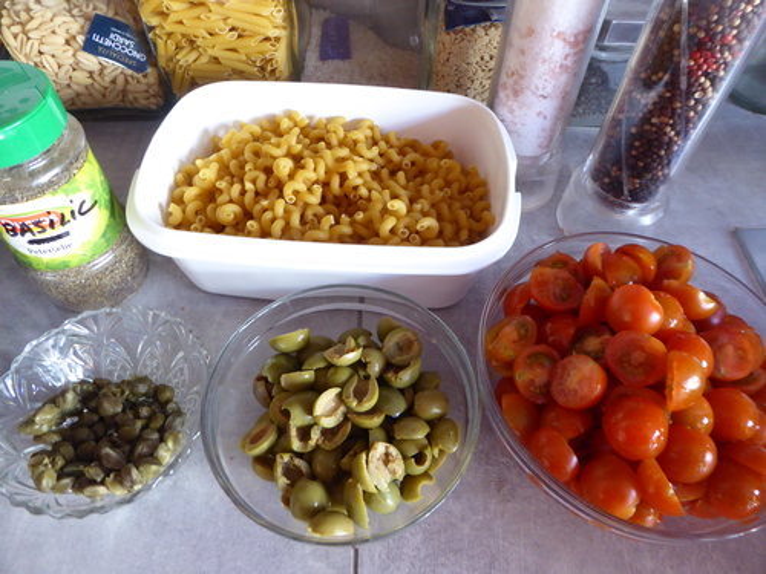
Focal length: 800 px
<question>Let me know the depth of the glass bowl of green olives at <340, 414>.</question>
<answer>I'd estimate 36.8 centimetres.</answer>
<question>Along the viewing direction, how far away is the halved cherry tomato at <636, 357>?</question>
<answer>35.0 centimetres from the camera.</answer>
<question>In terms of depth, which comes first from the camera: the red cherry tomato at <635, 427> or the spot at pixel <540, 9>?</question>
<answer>The red cherry tomato at <635, 427> is closer to the camera.</answer>
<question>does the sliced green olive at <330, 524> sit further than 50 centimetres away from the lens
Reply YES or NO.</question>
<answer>NO</answer>
